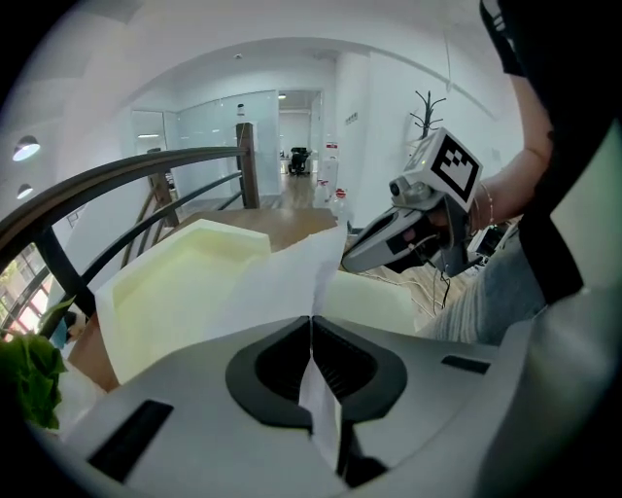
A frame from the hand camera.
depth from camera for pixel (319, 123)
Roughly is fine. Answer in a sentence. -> Pixel (319, 123) appears at a camera distance of 275 centimetres.
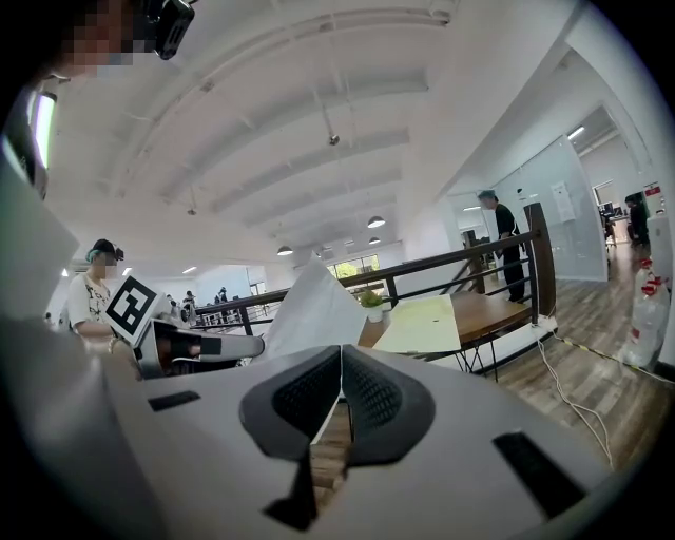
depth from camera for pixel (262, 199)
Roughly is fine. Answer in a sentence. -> Pixel (262, 199) appears at a camera distance of 402 centimetres.
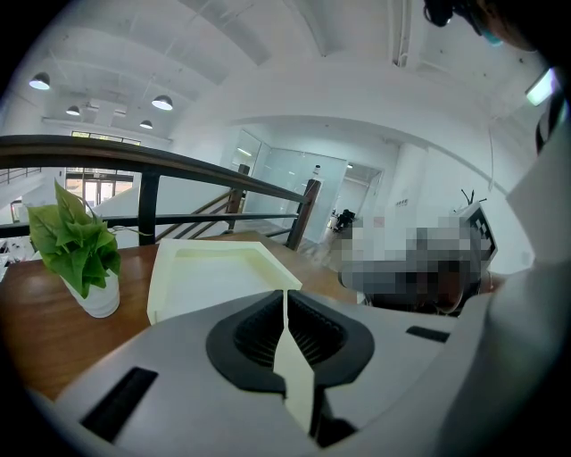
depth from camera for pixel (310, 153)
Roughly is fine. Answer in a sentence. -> Pixel (310, 153) appears at a camera distance of 364 centimetres.
